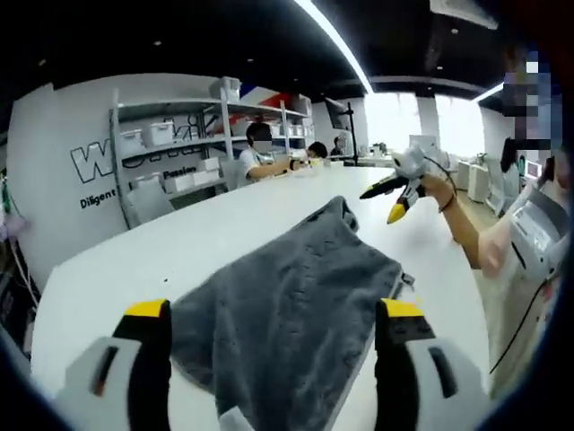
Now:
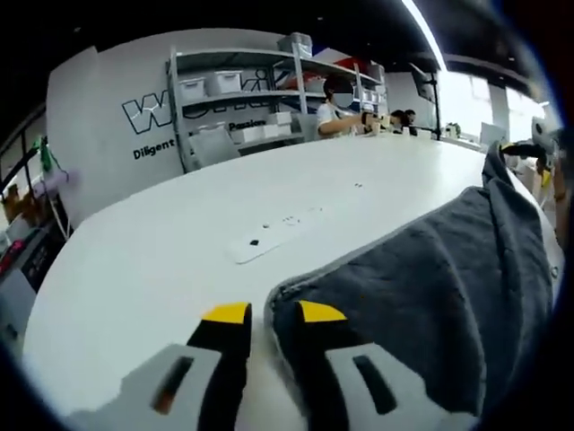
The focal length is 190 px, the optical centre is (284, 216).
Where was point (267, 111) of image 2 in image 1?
[198, 157]
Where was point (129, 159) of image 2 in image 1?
[77, 208]
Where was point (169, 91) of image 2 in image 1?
[111, 140]
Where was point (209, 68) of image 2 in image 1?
[146, 117]
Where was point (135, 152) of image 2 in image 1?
[82, 201]
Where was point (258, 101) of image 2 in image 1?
[190, 148]
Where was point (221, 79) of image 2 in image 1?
[155, 131]
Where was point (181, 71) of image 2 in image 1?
[122, 120]
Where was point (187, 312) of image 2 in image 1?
hidden
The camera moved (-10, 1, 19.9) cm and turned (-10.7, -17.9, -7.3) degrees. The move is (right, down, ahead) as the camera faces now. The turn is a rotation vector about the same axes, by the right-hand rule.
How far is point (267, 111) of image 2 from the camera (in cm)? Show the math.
Match in image 1: (198, 157)
Lens distortion: too large to triangulate
Depth by eye ≈ 233.3 cm
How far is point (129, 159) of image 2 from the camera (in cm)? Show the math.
Match in image 1: (77, 208)
Lens distortion: too large to triangulate
Depth by eye ≈ 152.3 cm
